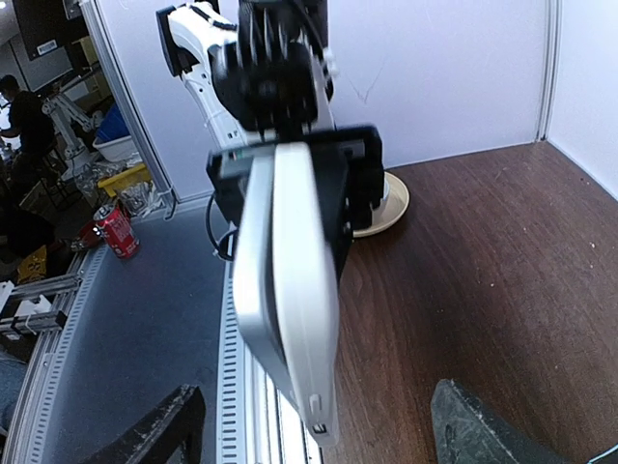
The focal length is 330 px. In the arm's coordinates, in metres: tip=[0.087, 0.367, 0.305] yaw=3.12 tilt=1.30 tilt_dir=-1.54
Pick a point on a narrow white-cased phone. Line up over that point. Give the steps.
Narrow white-cased phone: at (303, 266)
Spot straight below the gripper: (319, 405)
Gap right in the image ≈ 0.005 m, ignoring height (the point only appears left of the landing spot because of the viewpoint)
Gap up in the image ≈ 0.013 m
Image right, in the arm's axes = (cos(yaw), sin(yaw)) = (cos(3.12), sin(3.12)) = (-1.000, 0.022)
Image up, in the arm's axes = (-sin(yaw), cos(yaw)) = (-0.022, -1.000)
Move = gap right × image right + gap up × image up = 0.005 × (-1.000, 0.022) + 0.013 × (-0.022, -1.000) = (-0.005, -0.013) m
New position = tip + move = (0.087, 0.367) + (-0.005, -0.013) = (0.082, 0.354) m
Length of the move = √((-0.005)² + (-0.013)²) = 0.014 m
Already lined up (within 0.02 m)? 0.014 < 0.02, so yes
